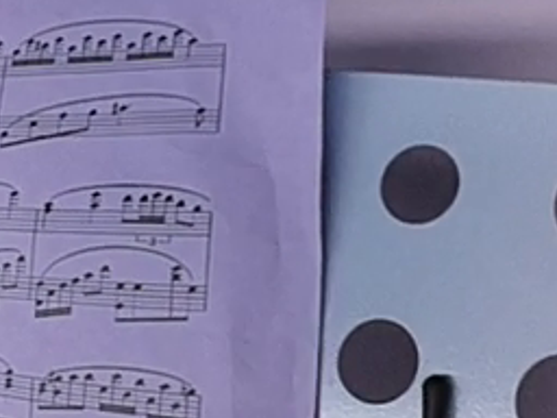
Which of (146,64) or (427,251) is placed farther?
(146,64)

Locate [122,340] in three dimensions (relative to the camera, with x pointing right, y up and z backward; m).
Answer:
(-0.041, -0.035, -0.190)

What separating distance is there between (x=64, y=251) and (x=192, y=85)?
58 millimetres

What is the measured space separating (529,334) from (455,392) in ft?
0.068

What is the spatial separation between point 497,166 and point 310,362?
0.064 metres

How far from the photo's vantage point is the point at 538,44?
0.498 meters

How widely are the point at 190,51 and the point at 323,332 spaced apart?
0.285 ft

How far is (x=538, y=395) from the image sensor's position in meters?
0.147

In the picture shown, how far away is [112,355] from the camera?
0.620 feet

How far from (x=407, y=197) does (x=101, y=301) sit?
8.5cm

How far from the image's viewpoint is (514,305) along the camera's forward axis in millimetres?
155

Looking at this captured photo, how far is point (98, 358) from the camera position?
0.189 metres

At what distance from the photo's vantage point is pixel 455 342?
15.9 cm

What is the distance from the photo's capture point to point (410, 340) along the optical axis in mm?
165

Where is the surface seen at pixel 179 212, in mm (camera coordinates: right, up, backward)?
(-26, -1, -196)

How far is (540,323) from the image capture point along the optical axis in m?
0.151

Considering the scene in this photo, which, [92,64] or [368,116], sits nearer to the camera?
[368,116]

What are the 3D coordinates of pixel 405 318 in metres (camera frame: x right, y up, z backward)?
(0.029, -0.025, -0.167)

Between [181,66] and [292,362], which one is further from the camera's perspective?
[181,66]

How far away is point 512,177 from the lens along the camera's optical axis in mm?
162

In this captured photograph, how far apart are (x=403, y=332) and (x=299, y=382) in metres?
0.029
